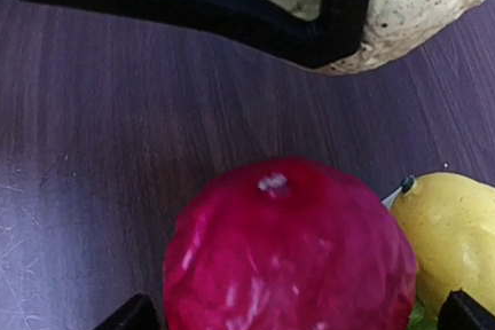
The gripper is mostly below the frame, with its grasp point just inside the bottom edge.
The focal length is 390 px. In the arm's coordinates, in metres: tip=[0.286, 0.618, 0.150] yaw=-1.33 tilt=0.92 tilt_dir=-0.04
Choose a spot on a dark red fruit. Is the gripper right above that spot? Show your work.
Dark red fruit: pixel (289, 282)
Spot straight below the gripper: (299, 320)
Gap right in the picture ≈ -0.009 m
Gap up in the picture ≈ 0.009 m
Picture right, in the arm's axes = (cos(yaw), sin(yaw)) = (cos(-1.33), sin(-1.33)) = (0.238, -0.971)
Picture up, in the arm's axes = (-sin(yaw), cos(yaw)) = (0.971, 0.238)
Move = gap right × picture right + gap up × picture up = -0.009 × (0.238, -0.971) + 0.009 × (0.971, 0.238) = (0.007, 0.011) m
Target = tip + move = (0.286, 0.618) + (0.007, 0.011) = (0.293, 0.629) m
Distance to move = √(0.007² + 0.011²) = 0.013 m
Lined up (within 0.02 m)? 0.013 < 0.02, so yes
